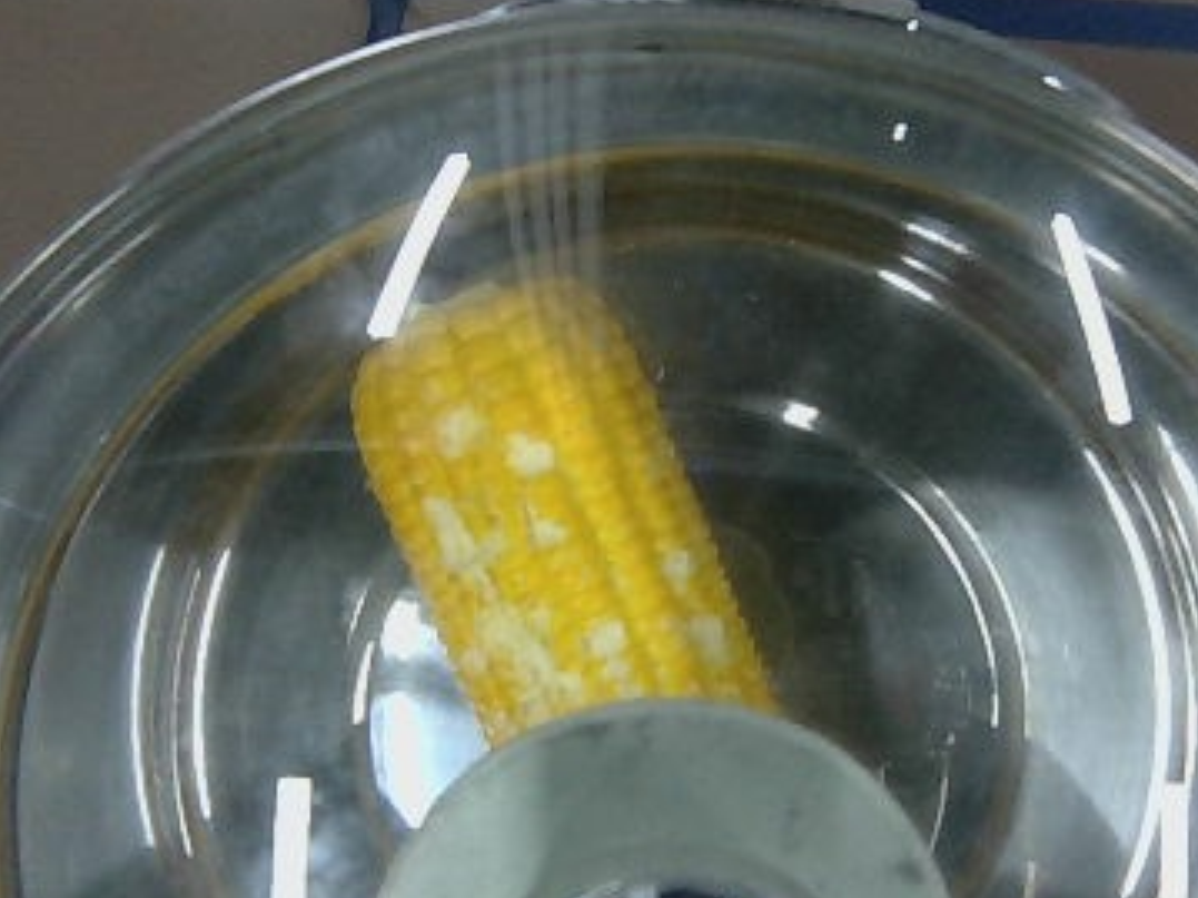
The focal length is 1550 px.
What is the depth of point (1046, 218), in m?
0.231
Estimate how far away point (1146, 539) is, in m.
0.255
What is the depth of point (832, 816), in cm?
17.5
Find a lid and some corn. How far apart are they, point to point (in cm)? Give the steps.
Lid: pixel (722, 342), depth ≈ 26.5 cm
Corn: pixel (528, 475), depth ≈ 24.5 cm
Offset across the image ≈ 3.8 cm
Depth offset = 26.5 − 24.5 = 2.0 cm
Distance = √(offset across the image² + depth offset²) = √(3.8² + 2.0²) = 4.3 cm
